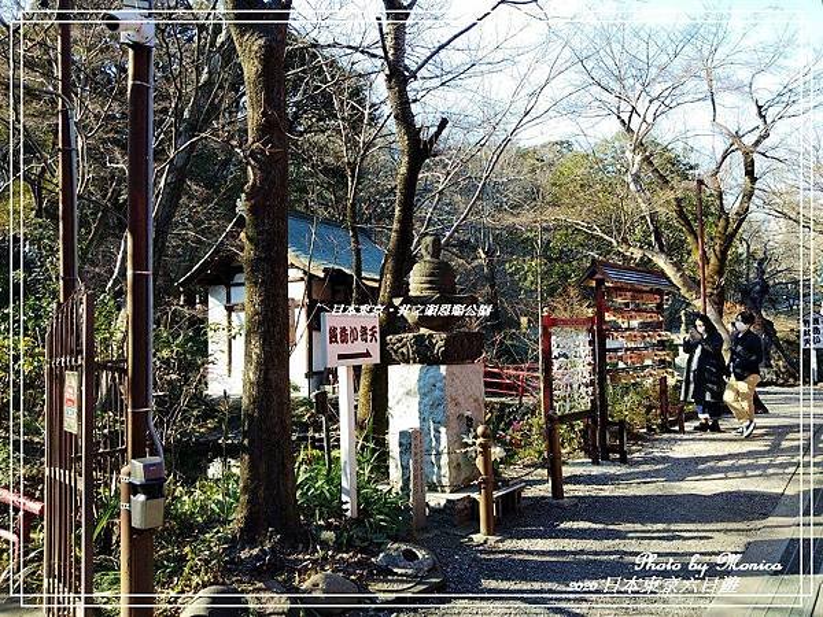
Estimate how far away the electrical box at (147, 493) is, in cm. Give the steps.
Edge pixels: (147, 456), (147, 530)
True size: about 27.3 cm
Size in the image = 530 - 456 = 74 px
Focal length: about 730 px
Depth = focal length * true size / size in the image = 730 * 27.3 / 74 = 269.3 cm
